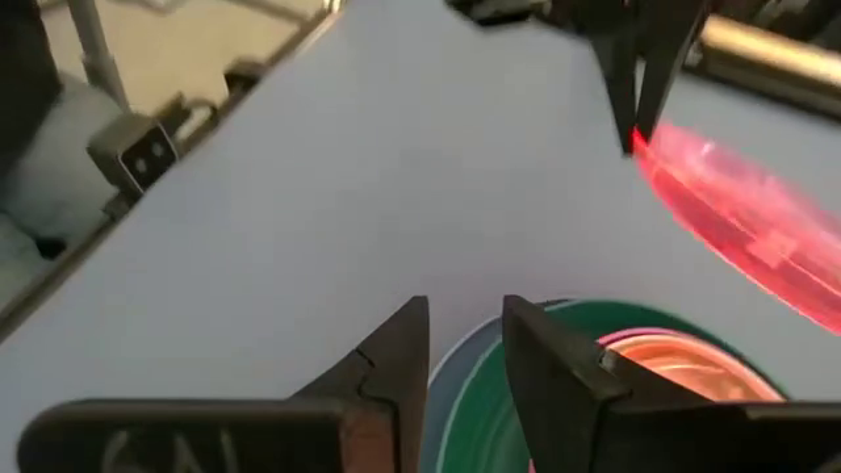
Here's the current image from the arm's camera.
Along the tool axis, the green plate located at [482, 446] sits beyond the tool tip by eight centimetres.
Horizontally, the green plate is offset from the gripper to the right.
